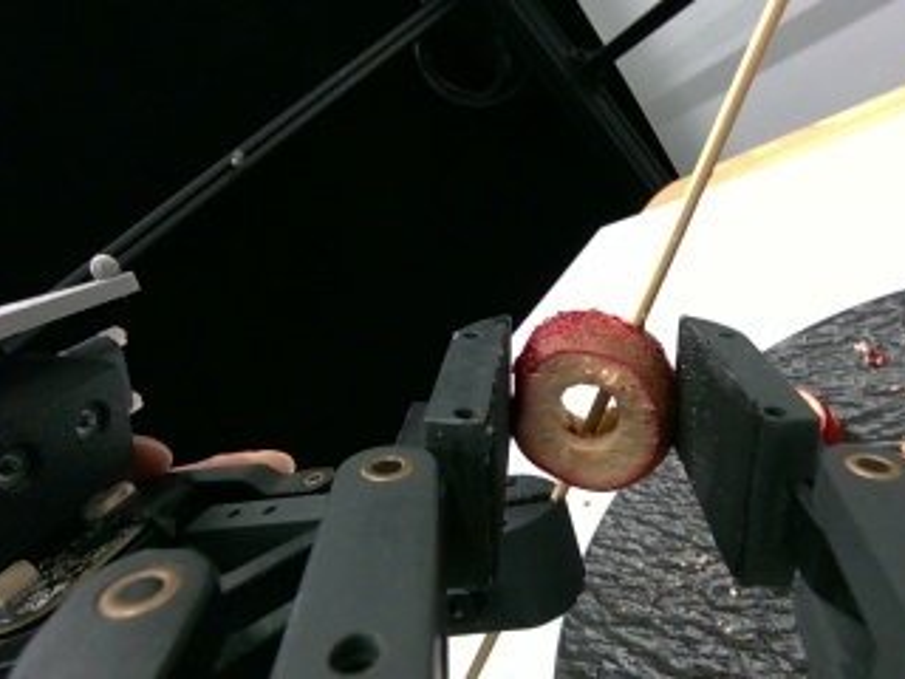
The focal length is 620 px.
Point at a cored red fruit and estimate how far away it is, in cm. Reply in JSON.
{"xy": [586, 349], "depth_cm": 10.5}
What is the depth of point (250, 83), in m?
1.169
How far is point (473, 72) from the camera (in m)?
1.445
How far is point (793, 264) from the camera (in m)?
0.330
